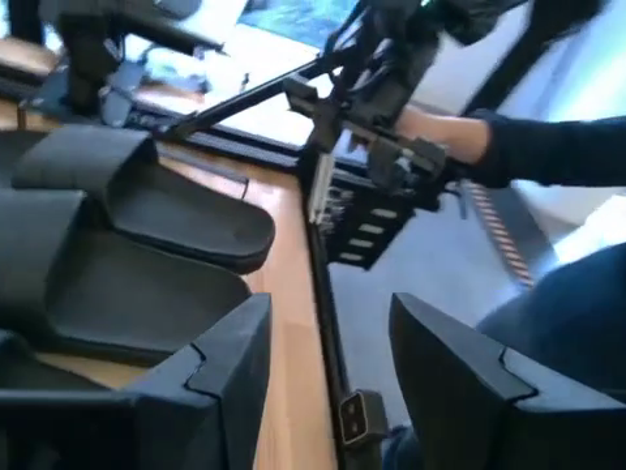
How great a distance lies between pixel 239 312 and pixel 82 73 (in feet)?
1.971

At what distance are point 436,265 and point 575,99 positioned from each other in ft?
7.665

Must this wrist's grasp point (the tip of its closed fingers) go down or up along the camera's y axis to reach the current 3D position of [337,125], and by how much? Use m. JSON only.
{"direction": "up", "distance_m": 0.179}

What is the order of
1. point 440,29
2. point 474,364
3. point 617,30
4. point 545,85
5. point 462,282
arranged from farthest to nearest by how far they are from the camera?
point 545,85
point 617,30
point 462,282
point 440,29
point 474,364

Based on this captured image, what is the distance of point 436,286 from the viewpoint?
2114mm

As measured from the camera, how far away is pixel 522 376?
0.219ft

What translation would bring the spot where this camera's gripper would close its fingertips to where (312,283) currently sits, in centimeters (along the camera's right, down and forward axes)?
(-0.4, 4.9, 48.5)

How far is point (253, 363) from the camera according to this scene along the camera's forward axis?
0.081 meters

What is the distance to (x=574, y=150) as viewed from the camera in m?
0.613

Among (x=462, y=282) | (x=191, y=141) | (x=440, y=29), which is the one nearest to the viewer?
(x=440, y=29)

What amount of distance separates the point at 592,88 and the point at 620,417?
419.6cm

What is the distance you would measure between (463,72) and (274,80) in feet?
9.415

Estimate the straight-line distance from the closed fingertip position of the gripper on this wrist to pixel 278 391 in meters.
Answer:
0.379

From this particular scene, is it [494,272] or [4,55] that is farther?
[494,272]

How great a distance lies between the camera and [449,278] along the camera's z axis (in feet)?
7.268

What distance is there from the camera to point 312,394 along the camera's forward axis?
47.3 centimetres

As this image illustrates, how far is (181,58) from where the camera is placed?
877mm

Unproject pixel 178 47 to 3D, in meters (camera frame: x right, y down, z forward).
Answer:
(-0.285, -0.393, 0.867)

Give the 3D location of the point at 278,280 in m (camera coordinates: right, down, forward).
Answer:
(-0.048, 0.061, 0.570)

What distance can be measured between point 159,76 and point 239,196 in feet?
1.086

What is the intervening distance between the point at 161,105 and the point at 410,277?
1.598 metres

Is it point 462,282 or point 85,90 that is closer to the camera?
point 85,90

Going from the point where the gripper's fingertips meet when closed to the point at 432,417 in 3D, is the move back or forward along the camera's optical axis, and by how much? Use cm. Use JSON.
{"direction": "back", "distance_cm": 2.6}

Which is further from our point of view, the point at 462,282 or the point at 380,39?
the point at 462,282

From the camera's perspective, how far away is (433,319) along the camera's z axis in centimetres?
9.1

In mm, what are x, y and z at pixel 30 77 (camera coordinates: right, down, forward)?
(-439, -244, 621)

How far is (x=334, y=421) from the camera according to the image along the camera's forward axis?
1.512ft
